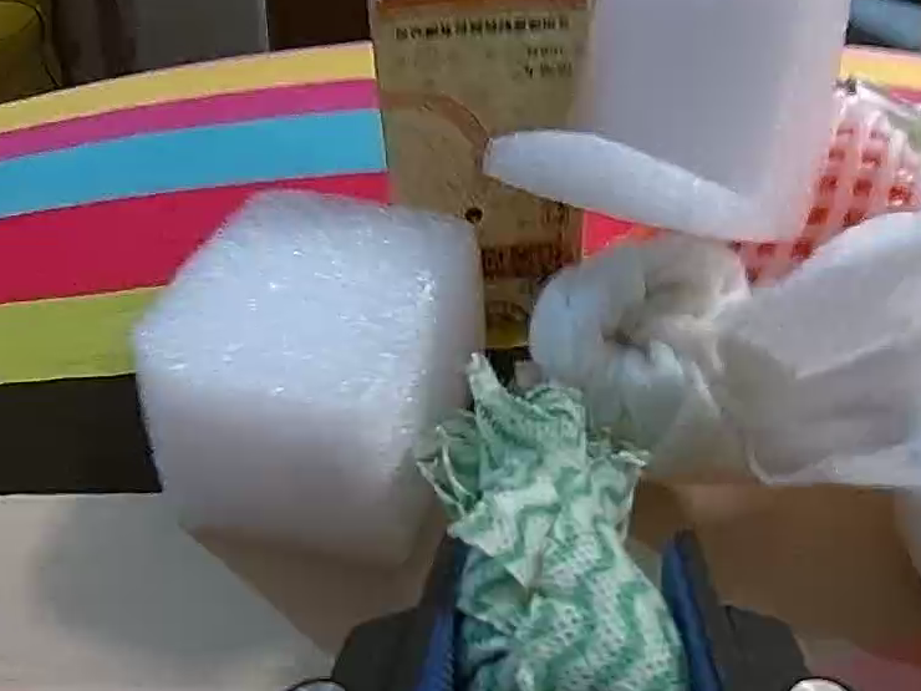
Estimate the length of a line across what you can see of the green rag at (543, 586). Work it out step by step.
Actual size ≈ 2.5 cm
Edge pixels: (459, 600), (642, 570)
Size in pixels = √((642 - 459)² + (600 - 570)²) = 185 px
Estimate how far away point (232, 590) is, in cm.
14.8
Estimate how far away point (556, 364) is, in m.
0.153
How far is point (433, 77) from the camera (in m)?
0.163
